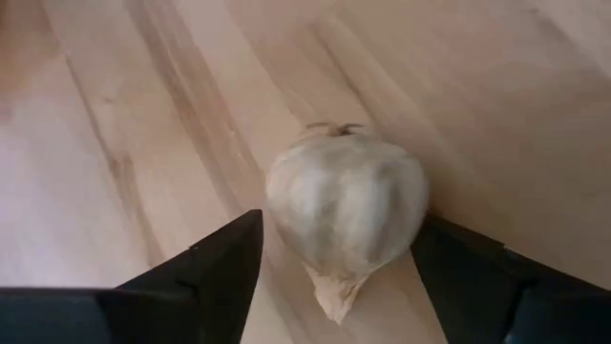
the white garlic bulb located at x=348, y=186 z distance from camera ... 0.082 metres.
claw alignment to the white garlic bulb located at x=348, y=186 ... Right: 0.001 metres, then up: 0.024 metres.
